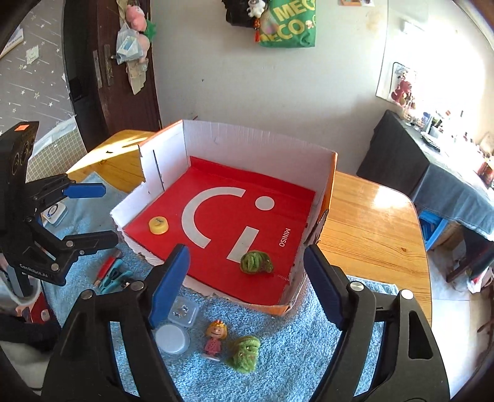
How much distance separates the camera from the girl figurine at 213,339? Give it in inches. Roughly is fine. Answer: 6 in
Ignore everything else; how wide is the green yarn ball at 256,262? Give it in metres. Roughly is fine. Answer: 0.04 m
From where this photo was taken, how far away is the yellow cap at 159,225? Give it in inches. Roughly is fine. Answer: 10 in
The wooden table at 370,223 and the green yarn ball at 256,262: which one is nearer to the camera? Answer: The green yarn ball
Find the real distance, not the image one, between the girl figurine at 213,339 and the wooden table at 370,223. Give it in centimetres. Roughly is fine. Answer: 32 cm
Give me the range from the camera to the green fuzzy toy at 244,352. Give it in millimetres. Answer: 139 mm
